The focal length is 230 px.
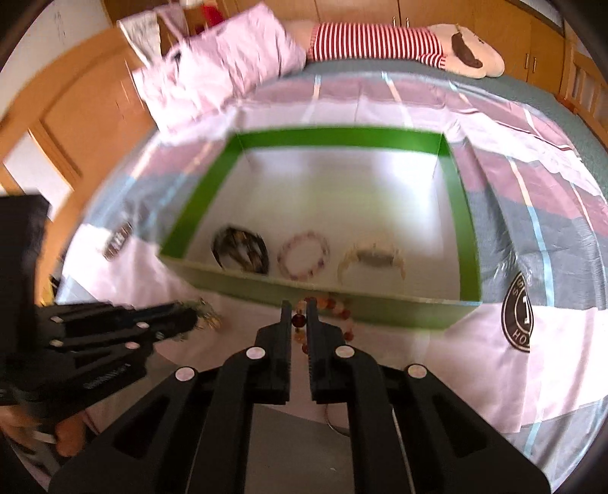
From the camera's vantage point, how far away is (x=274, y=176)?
0.330 metres

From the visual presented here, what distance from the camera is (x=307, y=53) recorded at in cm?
67.4

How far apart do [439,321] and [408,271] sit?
0.068 meters

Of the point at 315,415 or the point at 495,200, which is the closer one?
the point at 315,415

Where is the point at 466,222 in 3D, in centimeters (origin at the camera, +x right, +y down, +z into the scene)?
(13.7, -2.1, 15.7)

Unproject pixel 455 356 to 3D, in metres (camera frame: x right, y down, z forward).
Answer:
(0.139, 0.097, 0.159)

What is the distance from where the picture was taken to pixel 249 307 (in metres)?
0.229

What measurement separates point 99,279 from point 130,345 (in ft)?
1.135

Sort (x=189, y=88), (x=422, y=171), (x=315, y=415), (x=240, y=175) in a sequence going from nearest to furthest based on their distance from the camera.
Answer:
1. (x=315, y=415)
2. (x=422, y=171)
3. (x=240, y=175)
4. (x=189, y=88)

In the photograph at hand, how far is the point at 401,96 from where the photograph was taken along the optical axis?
1.390ft

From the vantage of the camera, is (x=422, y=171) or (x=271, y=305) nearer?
(x=271, y=305)

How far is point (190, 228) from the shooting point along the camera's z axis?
240mm

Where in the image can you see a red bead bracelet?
[332,306]

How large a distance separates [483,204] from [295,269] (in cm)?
25.6

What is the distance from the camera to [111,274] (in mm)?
304

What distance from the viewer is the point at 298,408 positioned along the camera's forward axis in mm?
169

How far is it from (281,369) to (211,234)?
0.238m

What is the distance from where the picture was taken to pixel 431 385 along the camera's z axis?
55 mm
